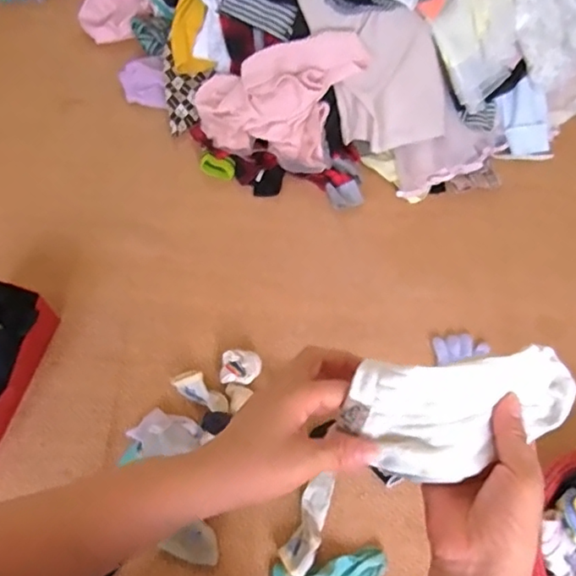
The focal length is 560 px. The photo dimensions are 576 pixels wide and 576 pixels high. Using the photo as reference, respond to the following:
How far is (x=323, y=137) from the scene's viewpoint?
1047 mm

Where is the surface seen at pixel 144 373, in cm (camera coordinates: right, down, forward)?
(-23.5, 14.0, 91.4)

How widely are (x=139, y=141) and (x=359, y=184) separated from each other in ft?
1.488

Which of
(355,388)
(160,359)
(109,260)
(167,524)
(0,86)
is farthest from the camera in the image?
(0,86)

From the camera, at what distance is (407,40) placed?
0.998 metres

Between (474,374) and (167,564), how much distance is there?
0.600 metres

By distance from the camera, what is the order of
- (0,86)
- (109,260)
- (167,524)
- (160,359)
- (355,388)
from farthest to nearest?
(0,86) → (109,260) → (160,359) → (355,388) → (167,524)

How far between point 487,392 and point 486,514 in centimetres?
7.7

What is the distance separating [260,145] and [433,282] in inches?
16.50

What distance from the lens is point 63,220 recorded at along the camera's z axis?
1056 mm

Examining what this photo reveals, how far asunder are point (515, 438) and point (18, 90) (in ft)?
3.840

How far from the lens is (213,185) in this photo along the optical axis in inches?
42.70

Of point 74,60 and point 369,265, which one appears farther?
point 74,60

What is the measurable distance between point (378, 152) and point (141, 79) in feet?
1.678

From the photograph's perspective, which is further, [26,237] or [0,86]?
[0,86]

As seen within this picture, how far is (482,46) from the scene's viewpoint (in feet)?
3.444

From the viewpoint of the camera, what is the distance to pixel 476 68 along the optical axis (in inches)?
41.64

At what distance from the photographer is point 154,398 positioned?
0.889 meters

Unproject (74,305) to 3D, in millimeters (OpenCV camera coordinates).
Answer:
(-373, 31, 973)

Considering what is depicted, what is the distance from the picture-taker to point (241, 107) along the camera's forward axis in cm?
106.5

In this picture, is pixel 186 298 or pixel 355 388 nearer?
pixel 355 388

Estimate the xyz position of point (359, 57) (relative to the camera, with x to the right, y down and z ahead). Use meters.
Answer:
(0.129, -0.415, 0.988)

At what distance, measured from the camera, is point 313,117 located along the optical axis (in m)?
1.037
